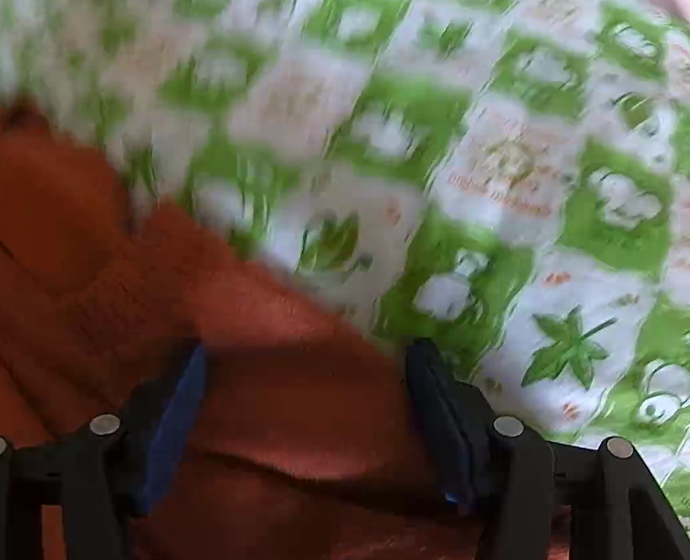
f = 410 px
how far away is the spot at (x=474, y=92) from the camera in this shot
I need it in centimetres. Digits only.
12.9

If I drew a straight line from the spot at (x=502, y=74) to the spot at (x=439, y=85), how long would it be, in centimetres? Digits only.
2.6

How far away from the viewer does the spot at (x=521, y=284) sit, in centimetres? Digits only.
11.0

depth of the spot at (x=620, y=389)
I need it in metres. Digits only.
0.096

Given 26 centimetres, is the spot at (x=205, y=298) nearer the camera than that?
Yep.

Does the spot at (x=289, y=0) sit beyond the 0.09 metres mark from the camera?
Yep.

